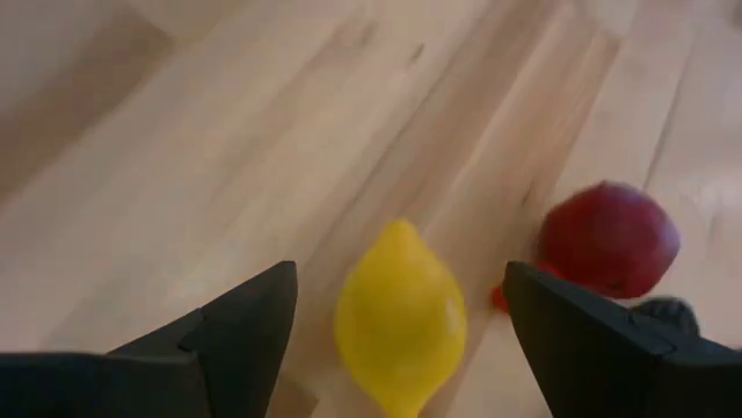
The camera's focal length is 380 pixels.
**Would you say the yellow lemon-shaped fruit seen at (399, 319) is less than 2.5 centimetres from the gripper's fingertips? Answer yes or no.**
yes

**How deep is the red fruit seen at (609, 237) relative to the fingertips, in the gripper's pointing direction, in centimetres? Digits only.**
2.9

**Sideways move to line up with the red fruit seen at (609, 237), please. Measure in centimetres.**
right 7.6

